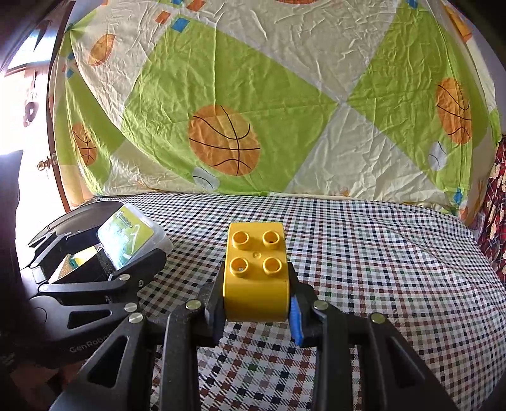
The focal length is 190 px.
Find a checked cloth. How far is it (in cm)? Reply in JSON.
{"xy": [411, 264], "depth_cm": 20.9}
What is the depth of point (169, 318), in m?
0.065
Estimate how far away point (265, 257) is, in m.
0.097
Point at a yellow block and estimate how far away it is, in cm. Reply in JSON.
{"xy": [255, 283], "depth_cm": 8.8}
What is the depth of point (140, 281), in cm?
10.7
